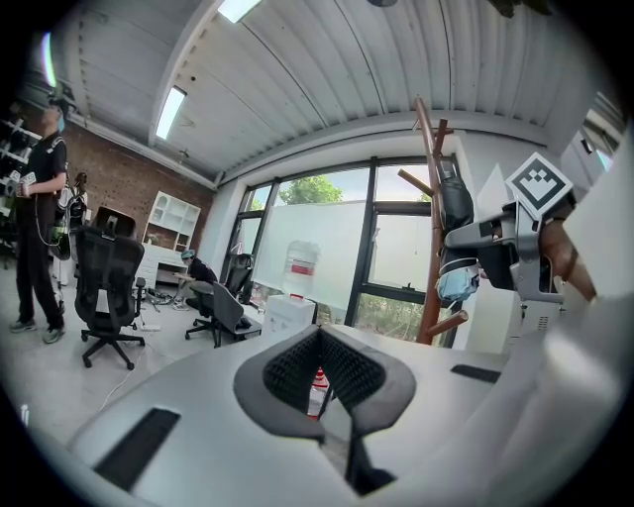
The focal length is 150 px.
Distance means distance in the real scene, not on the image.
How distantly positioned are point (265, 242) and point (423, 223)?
2.065 metres

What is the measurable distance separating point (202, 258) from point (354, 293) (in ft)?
10.320

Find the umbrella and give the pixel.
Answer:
[456,213]

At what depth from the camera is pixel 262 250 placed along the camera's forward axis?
2.261 m

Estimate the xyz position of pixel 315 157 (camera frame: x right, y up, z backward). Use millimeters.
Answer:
(-25, 1287, -1802)

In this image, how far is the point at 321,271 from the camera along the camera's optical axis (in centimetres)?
167.4

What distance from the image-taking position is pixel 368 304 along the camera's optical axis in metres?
1.370

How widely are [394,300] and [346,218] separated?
0.994 metres

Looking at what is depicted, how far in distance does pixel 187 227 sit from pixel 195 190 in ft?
2.845

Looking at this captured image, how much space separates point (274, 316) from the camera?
3.474ft

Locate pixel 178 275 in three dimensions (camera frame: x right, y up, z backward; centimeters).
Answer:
(-220.3, -34.9, -186.6)

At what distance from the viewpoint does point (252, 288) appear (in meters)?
2.230

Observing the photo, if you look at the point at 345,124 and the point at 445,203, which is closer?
the point at 445,203

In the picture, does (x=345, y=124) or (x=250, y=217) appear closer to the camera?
(x=345, y=124)

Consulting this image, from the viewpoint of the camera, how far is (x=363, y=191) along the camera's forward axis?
5.327 ft

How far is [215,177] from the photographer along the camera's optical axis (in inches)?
117.76

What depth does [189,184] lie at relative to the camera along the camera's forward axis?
2.552 m

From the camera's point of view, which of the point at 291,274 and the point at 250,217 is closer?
the point at 291,274
